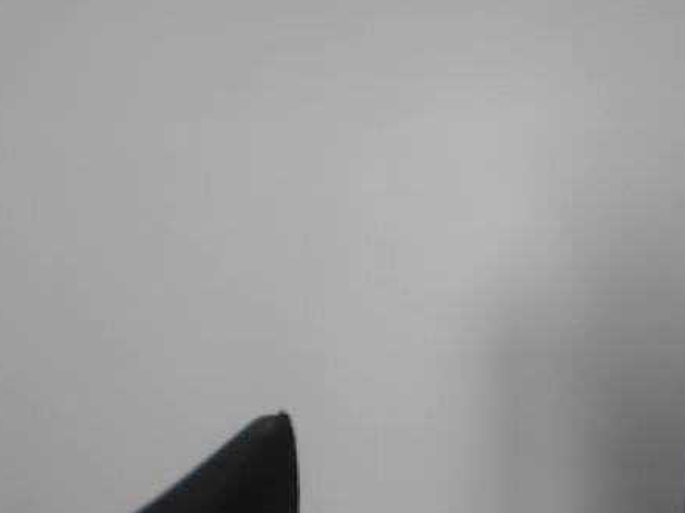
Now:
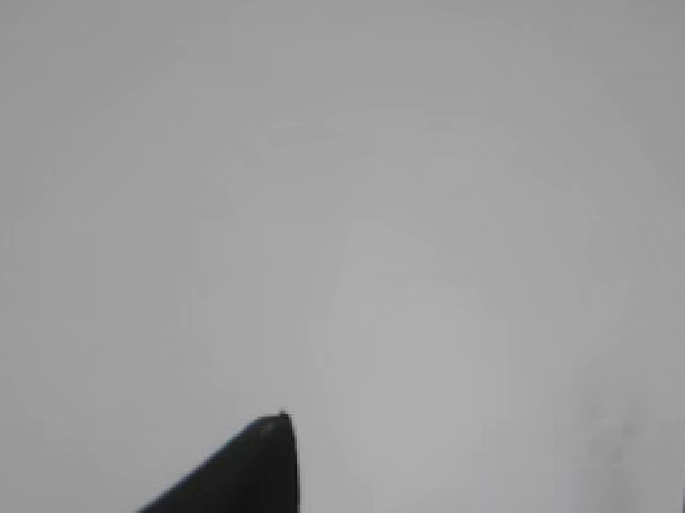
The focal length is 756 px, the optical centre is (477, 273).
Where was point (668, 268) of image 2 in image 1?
out of view
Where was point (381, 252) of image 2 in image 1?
[441, 435]
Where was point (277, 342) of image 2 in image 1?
out of view
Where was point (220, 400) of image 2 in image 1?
out of view
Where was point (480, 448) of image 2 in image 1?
out of view
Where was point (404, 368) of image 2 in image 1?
out of view
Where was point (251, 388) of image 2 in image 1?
out of view
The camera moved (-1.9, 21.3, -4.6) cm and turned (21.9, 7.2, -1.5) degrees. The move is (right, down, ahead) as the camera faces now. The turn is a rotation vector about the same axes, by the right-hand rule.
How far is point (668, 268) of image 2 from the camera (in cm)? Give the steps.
In image 1: out of view, so can't triangulate
Depth ≈ 34.5 cm
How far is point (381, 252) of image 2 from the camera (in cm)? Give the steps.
In image 1: (441, 435)
Lens distortion: small
Without the rotation = (441, 435) rotated by (-21.9, -7.2, 1.5) degrees = (319, 786)
Shift in y = 786 − 252 = 534 px
Pixels from centre = 786 − 273 = 513 px
Depth = (focal length × move down − pixels from centre × move ahead) / shift = (756 × 21.3 − 513 × (-4.6)) / 534 = (16102.8 − (-2359.8)) / 534 = 18462.6 / 534 = 34.6 cm
